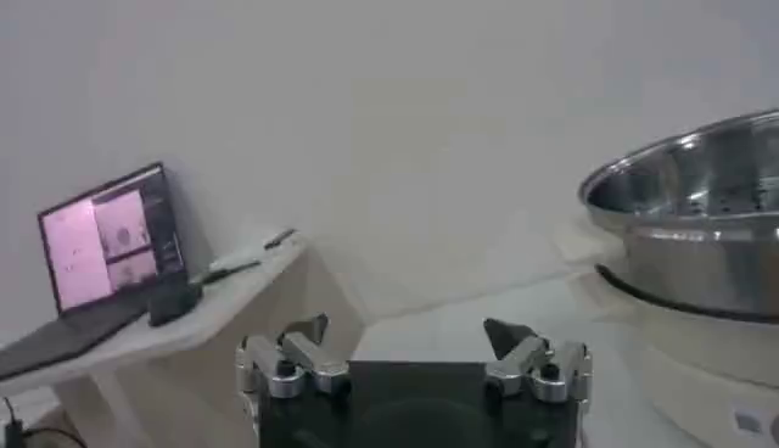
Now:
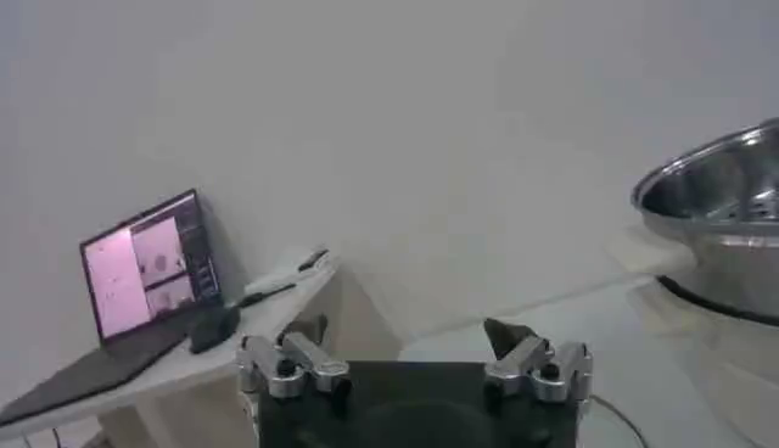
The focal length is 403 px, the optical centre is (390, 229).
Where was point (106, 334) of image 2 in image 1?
[65, 306]
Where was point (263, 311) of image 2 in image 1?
[226, 287]
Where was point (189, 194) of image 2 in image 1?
[155, 167]
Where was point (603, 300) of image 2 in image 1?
[556, 288]
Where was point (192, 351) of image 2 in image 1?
[151, 323]
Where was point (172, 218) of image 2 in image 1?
[136, 191]
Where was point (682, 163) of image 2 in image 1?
[627, 162]
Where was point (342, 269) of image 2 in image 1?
[309, 249]
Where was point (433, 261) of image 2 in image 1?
[399, 244]
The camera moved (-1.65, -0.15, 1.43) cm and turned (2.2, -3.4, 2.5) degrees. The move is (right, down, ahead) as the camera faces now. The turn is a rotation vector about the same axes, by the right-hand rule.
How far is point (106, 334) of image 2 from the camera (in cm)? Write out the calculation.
Match in image 1: (65, 306)
Lens distortion: small
Corrected for the turn = (65, 306) rotated by (-2.2, 3.4, -2.5) degrees = (104, 332)
Disparity in x = 104 - 106 = -2 px, too small to triangulate
Depth by eye: about 89.7 cm
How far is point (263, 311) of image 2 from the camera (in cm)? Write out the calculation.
Match in image 1: (226, 287)
Lens distortion: small
Corrected for the turn = (226, 287) rotated by (-2.2, 3.4, -2.5) degrees = (255, 308)
Disparity in x = 255 - 263 = -8 px, too small to triangulate
Depth by eye: about 64.3 cm
